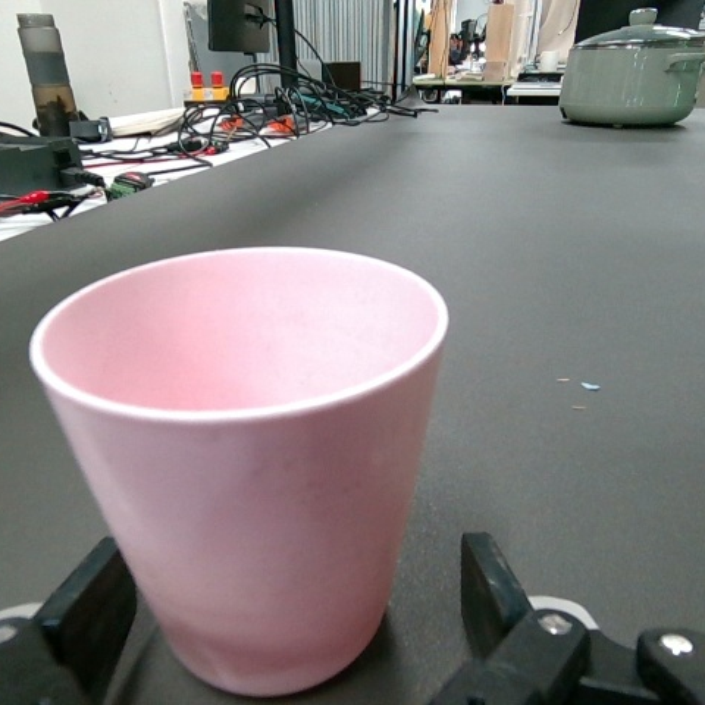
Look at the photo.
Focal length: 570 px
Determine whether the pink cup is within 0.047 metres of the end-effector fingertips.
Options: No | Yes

No

